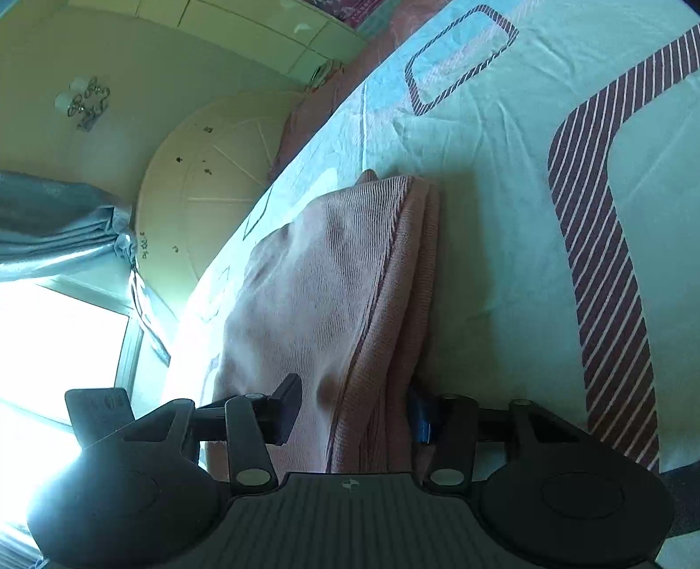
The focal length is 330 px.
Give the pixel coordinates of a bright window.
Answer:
(41,342)

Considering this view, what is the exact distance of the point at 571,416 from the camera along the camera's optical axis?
3.13 inches

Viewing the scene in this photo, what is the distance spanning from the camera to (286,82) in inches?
82.96

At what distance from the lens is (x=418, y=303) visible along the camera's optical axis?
138 millimetres

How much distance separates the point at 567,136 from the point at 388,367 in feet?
0.404

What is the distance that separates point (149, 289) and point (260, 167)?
0.879 metres

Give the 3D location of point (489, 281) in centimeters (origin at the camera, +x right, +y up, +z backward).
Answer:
(5.6, 0.2, -12.4)

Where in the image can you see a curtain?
[63, 227]

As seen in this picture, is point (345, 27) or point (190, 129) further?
point (345, 27)

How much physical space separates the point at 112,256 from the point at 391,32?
1.551 metres

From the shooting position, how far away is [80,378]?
96.1 cm

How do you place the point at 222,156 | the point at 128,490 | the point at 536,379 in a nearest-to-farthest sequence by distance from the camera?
the point at 128,490 < the point at 536,379 < the point at 222,156

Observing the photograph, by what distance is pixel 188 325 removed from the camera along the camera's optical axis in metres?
0.783

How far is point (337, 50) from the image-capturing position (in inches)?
76.29

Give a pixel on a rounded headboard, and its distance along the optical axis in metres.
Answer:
(217, 173), 1.483 metres

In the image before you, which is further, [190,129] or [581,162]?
[190,129]

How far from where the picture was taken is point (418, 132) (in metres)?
0.199

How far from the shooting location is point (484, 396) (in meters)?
0.110

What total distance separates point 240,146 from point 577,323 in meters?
1.837

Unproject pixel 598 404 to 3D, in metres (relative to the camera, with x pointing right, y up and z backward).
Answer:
(0.075, -0.035, -0.073)

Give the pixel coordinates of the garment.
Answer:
(350,279)
